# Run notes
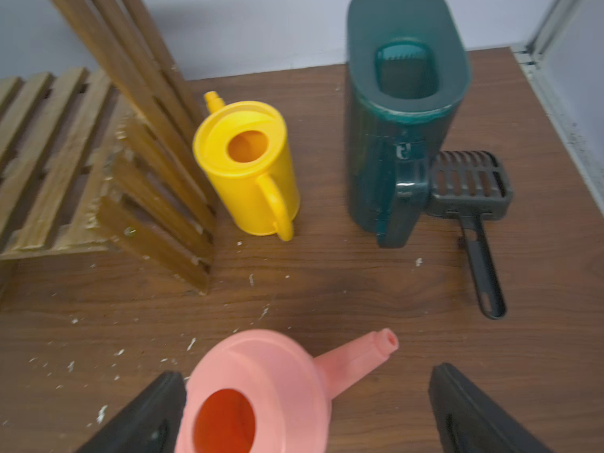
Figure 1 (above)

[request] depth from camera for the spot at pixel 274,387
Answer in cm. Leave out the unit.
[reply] 15.2
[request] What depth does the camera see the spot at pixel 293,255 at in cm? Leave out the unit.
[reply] 33.7
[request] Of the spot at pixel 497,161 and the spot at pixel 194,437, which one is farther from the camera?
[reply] spot at pixel 497,161
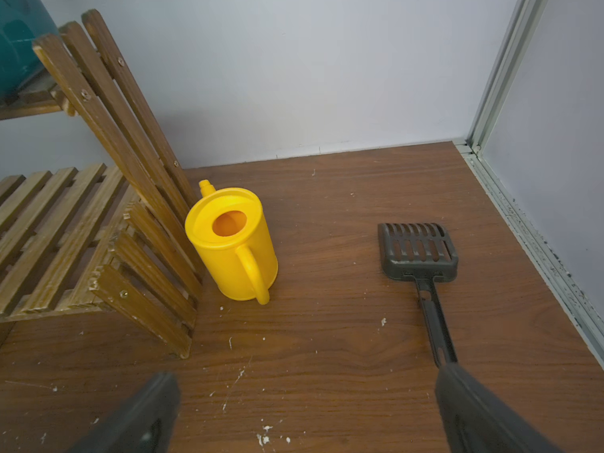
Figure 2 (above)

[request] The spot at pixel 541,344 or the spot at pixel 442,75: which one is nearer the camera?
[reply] spot at pixel 541,344
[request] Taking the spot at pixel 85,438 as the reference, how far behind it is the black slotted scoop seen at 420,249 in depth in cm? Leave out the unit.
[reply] 29.7
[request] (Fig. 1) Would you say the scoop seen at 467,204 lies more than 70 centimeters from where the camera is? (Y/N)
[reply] N
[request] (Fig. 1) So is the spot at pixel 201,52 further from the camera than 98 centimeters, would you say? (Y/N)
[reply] N
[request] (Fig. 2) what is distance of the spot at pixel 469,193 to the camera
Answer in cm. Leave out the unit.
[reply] 46.5
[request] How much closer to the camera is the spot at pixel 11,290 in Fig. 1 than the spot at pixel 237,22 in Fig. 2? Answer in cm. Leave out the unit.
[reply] 7.7
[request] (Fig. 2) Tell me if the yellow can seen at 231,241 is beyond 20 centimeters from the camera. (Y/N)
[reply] Y
